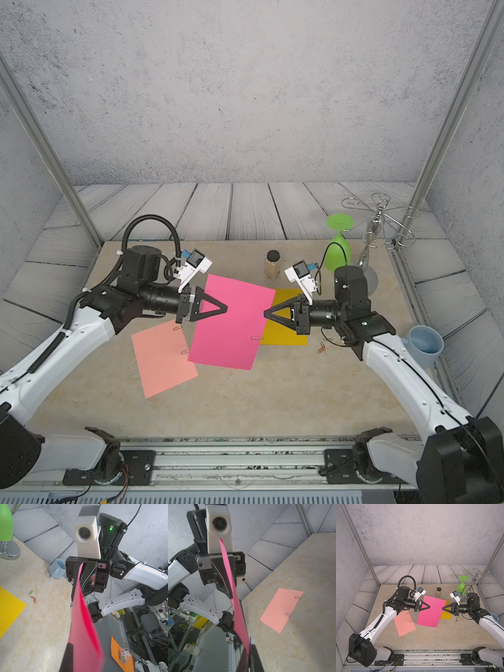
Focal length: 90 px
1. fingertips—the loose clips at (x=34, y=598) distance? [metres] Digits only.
0.383
